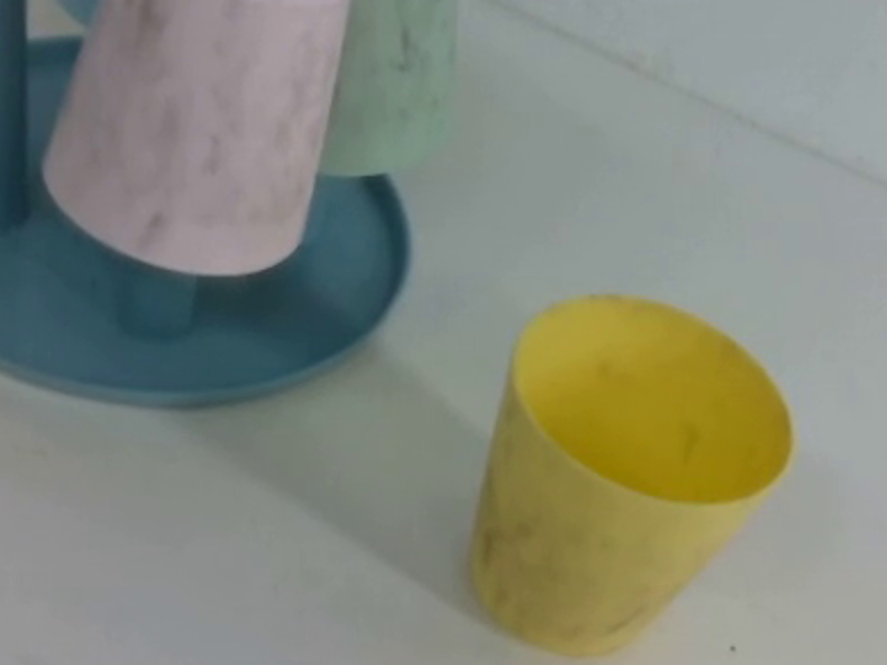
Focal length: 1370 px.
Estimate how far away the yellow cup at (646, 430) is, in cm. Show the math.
Actual size ≈ 10.2 cm
Opposite edges: (591, 655), (676, 309)
Size in the image = √((676 - 591)² + (655 - 309)²) = 356 px
Depth = focal length × actual size / size in the image = 1370 × 10.2 / 356 = 39.3 cm
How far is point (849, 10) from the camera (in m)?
0.590
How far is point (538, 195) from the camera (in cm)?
55.8
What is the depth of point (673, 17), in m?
0.625
